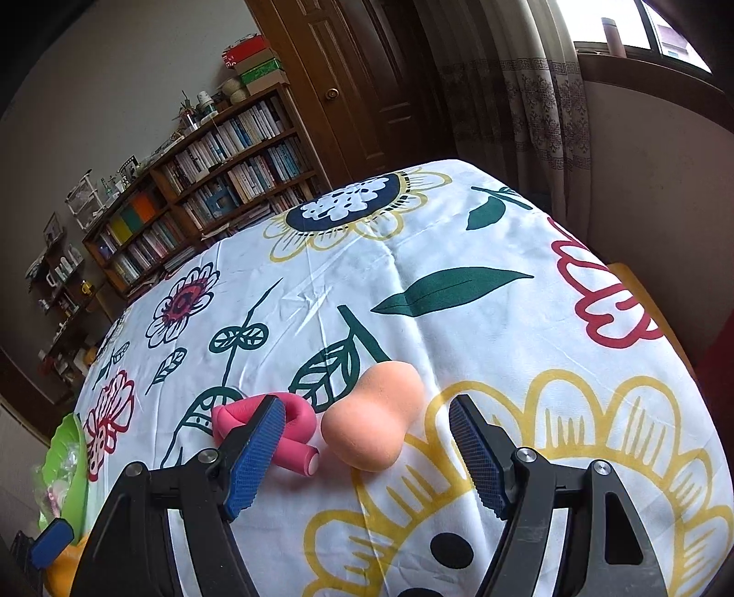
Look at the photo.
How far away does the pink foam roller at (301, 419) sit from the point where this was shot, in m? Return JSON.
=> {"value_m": 0.141}
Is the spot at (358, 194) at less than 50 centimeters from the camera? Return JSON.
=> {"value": true}
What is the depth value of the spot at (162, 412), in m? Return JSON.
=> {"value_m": 0.197}
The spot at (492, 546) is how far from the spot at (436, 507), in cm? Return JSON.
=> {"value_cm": 3.3}
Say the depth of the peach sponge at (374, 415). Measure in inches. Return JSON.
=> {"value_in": 4.4}
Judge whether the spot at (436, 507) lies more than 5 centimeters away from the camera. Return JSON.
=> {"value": true}
